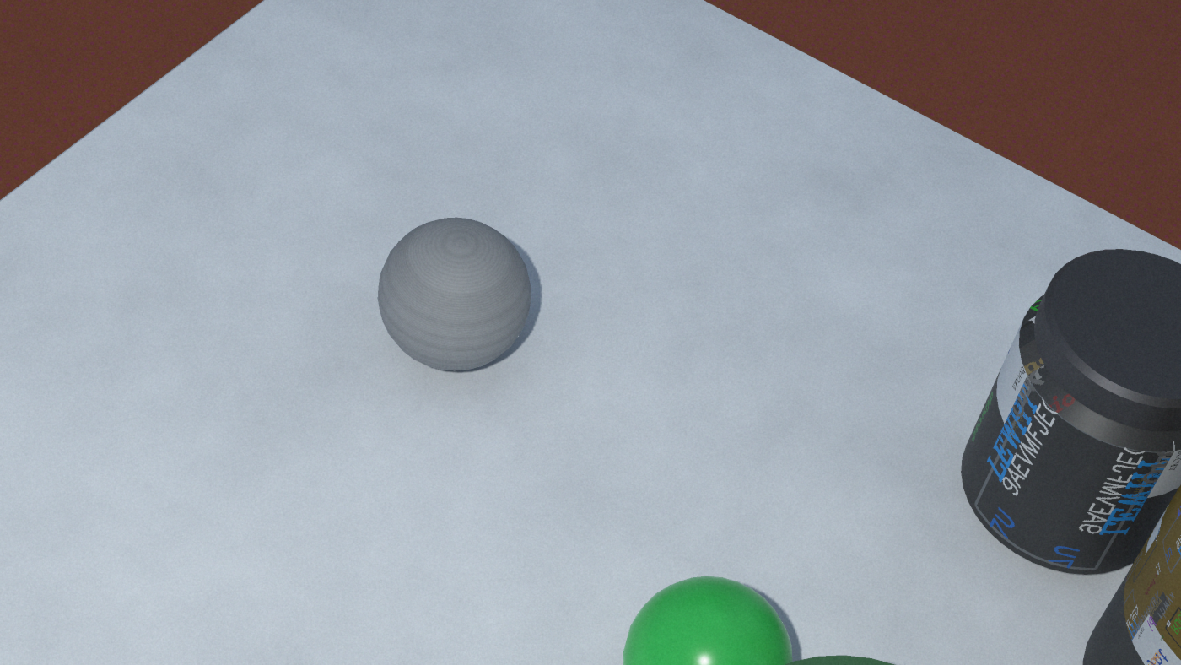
Prompt: Has the ball at pixel (x=454, y=294) got more than 400 mm of space between it and the camera?
Response: Yes

Prompt: Find which of pixel (x=846, y=83) and pixel (x=1033, y=495) lies farther from the camera.
Response: Pixel (x=846, y=83)

Prompt: At what distance from the camera does the jar at pixel (x=1085, y=417) appear? (Unit: mm) A rough figure will do.
Response: 602 mm

Prompt: Please tell me the depth of pixel (x=116, y=524) as seen from the camera. (Unit: mm) A rough figure will do.
Response: 623 mm

Prompt: What distance is there between the jar at pixel (x=1085, y=417) and the ball at pixel (x=454, y=294)? (Unit: mm) A rough figure will do.
Response: 204 mm

